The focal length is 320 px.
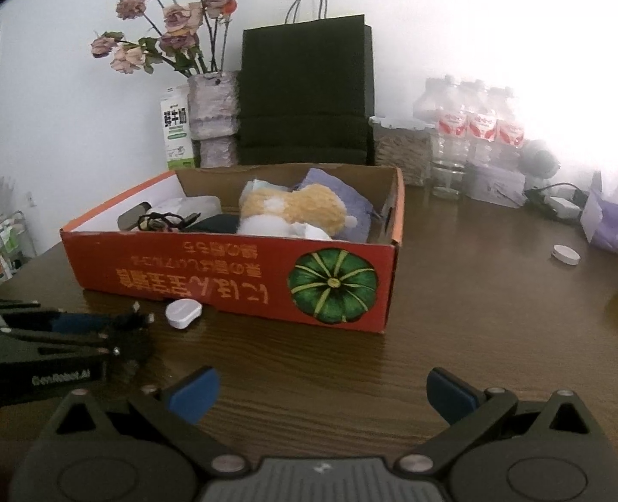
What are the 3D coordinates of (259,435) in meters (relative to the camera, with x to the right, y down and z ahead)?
(-0.028, 0.098, 0.151)

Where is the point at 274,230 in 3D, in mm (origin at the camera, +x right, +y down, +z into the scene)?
(-28, -17, 267)

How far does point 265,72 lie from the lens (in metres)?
0.555

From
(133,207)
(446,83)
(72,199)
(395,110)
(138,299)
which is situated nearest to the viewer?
(138,299)

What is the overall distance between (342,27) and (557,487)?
627 mm

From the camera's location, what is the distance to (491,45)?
1.570ft

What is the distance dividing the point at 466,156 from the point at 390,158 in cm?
14.8

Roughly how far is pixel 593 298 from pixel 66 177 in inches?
60.93

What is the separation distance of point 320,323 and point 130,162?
94.0 cm

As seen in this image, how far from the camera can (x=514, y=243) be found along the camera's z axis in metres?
0.358

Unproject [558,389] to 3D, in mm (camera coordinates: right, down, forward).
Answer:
(176, 91, 158)

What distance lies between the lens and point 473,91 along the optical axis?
1.711ft

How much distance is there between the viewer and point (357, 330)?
22.4 centimetres

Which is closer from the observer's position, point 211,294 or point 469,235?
point 211,294

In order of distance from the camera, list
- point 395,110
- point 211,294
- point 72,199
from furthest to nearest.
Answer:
point 72,199 → point 395,110 → point 211,294

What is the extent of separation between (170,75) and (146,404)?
900 millimetres

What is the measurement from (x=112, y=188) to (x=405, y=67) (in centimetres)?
96.7

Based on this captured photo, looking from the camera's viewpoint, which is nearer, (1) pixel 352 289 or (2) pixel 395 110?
(1) pixel 352 289

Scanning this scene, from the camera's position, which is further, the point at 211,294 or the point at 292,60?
the point at 292,60

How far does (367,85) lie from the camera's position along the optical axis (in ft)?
1.714

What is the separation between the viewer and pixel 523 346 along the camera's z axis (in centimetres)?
19.6

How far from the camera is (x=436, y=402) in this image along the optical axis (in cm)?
10.9

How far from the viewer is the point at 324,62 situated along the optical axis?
1.684 ft
